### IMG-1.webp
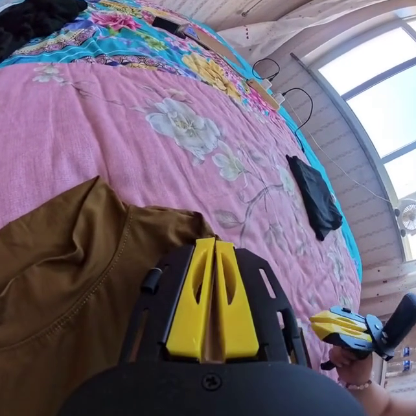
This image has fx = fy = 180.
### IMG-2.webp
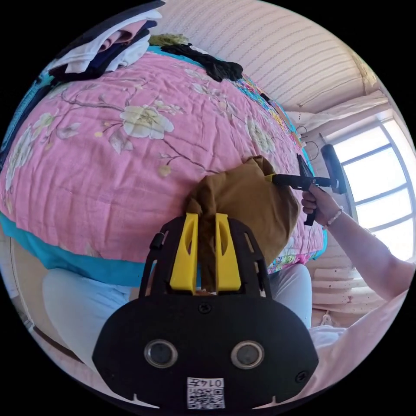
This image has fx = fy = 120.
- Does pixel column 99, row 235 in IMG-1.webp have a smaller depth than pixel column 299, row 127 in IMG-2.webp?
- yep
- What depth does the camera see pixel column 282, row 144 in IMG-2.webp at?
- 0.547 m
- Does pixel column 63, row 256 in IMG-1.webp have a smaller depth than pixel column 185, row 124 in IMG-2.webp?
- yep
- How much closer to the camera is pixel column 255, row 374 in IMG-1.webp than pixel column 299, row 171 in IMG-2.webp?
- 0.575 m
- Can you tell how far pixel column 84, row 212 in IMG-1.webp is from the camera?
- 0.132 m
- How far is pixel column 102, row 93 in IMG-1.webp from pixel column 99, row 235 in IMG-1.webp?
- 0.204 m
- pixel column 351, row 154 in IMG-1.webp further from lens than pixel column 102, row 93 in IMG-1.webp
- yep
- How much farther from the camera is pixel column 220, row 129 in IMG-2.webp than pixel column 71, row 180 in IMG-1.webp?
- 0.141 m
